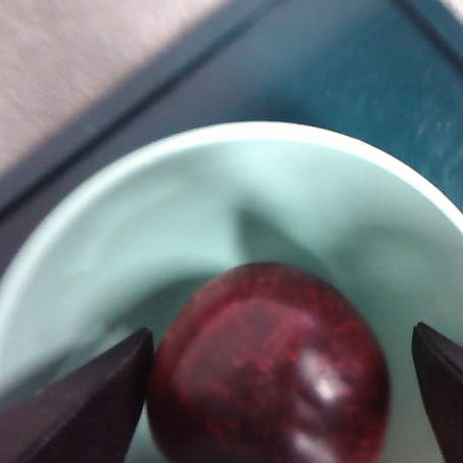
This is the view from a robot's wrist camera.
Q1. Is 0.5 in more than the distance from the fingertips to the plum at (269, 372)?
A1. no

